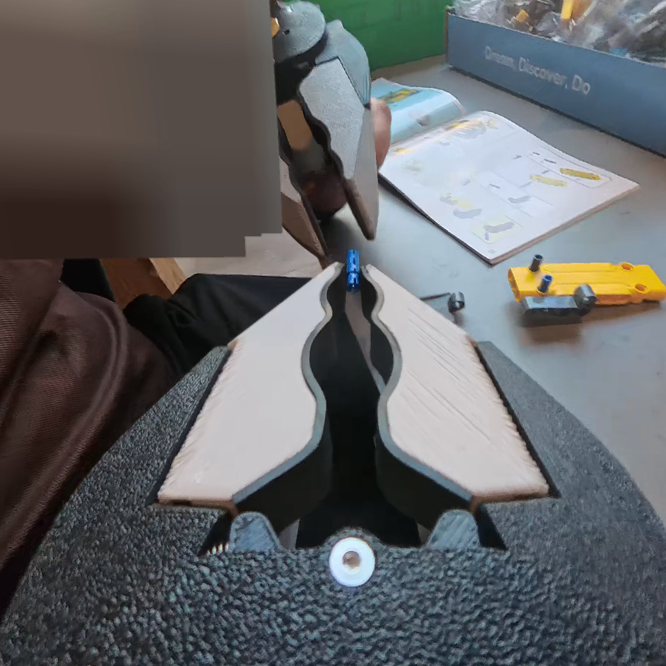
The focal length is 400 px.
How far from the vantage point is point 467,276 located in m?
0.23

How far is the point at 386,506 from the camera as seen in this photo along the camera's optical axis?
0.17 meters

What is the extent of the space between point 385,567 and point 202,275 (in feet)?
1.46

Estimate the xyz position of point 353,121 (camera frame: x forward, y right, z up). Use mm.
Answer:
(174, 10, 97)

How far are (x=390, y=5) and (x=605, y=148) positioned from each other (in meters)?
0.35

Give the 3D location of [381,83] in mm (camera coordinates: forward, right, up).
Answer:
(478, 61, 317)

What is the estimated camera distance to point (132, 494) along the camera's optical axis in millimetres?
67

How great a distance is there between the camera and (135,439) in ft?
0.25

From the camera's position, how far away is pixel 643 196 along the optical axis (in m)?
0.24

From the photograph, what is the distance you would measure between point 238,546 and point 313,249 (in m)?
0.12

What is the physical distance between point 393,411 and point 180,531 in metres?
0.04

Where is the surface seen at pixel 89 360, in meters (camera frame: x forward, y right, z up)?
(0.260, -0.152, -0.016)

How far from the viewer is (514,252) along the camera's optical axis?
0.776 ft

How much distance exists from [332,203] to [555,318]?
0.15m

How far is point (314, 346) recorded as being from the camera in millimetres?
98

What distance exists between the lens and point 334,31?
20.1 cm

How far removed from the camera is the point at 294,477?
2.75 inches

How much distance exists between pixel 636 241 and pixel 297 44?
0.22m
